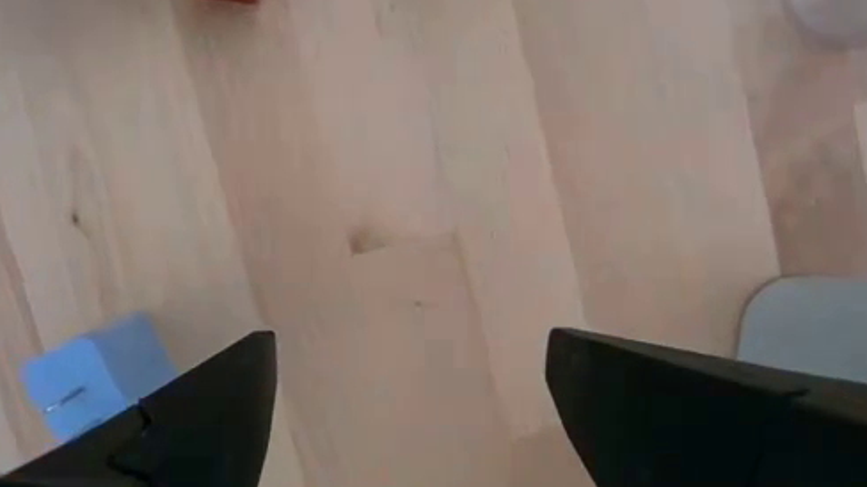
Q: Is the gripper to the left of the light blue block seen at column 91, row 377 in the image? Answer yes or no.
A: no
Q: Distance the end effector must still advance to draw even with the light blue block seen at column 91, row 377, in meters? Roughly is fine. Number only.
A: 0.08
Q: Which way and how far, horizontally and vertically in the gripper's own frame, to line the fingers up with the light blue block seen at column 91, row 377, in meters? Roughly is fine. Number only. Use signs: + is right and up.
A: [-0.10, -0.05]
